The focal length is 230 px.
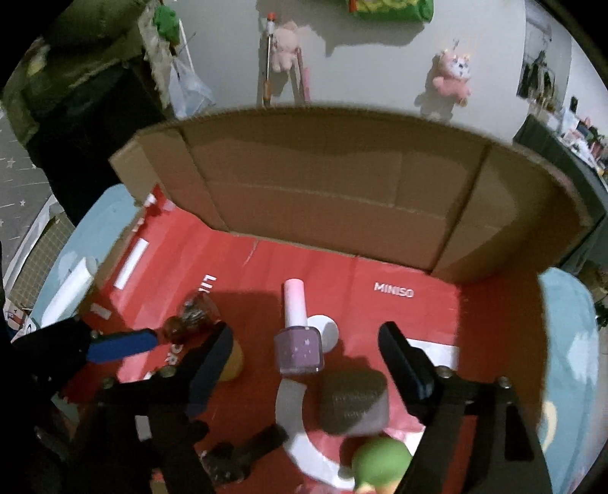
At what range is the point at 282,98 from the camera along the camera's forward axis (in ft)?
3.101

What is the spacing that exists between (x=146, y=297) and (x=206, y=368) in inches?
6.53

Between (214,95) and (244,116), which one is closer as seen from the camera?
(244,116)

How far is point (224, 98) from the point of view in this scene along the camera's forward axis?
1.024 meters

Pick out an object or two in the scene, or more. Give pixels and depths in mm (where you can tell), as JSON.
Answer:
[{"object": "grey square box", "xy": [355, 403], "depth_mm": 131}, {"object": "light blue table", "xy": [570, 342]}, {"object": "dark bottle", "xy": [243, 456], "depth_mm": 114}, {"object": "brown cardboard wall", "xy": [323, 198], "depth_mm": 165}]

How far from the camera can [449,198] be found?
4.87 inches

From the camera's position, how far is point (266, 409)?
14.8 centimetres

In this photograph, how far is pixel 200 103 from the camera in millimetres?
932

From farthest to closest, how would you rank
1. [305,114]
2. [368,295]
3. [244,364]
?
[368,295] > [244,364] > [305,114]

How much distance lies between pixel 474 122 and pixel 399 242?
42.76 inches

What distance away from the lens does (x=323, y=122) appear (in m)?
0.114

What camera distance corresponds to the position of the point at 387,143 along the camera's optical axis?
112 millimetres

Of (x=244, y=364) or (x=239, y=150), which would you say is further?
(x=244, y=364)

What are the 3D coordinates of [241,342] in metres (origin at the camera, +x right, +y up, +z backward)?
(-0.052, -0.065, -0.180)

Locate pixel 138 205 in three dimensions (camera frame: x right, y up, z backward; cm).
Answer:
(-17.1, 6.0, -19.0)

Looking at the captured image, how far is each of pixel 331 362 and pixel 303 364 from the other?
27mm

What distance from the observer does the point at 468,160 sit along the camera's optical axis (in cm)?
9.7

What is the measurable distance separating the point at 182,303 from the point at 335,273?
5.95 inches
